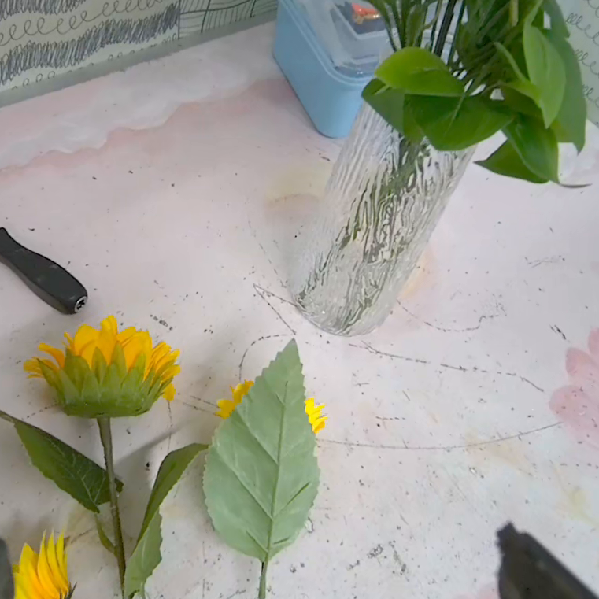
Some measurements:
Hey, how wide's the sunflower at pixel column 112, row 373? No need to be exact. 7 cm.
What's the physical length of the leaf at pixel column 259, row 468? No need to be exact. 10 cm.
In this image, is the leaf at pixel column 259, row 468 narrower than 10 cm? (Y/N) Y.
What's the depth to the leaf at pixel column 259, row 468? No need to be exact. 31 cm.
